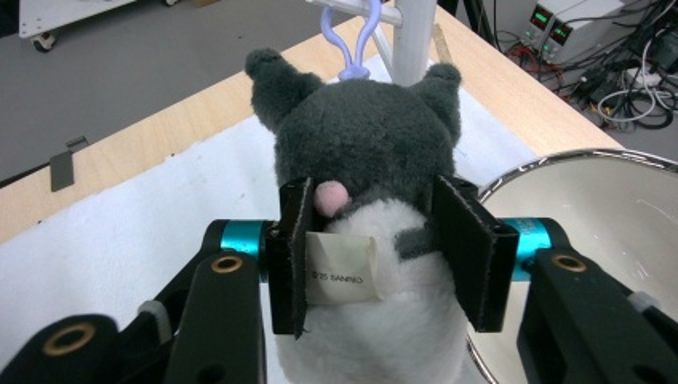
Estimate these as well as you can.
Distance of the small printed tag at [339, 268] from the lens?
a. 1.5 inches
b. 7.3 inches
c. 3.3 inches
c. 3.3 inches
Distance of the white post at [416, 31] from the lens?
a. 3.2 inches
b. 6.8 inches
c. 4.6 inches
b. 6.8 inches
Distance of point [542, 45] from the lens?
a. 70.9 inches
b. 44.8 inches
b. 44.8 inches
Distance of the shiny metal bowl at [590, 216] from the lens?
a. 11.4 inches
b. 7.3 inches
b. 7.3 inches
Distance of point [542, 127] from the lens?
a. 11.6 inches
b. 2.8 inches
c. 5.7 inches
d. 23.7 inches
a. 11.6 inches
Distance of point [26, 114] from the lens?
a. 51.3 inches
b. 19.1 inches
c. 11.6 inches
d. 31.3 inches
a. 51.3 inches
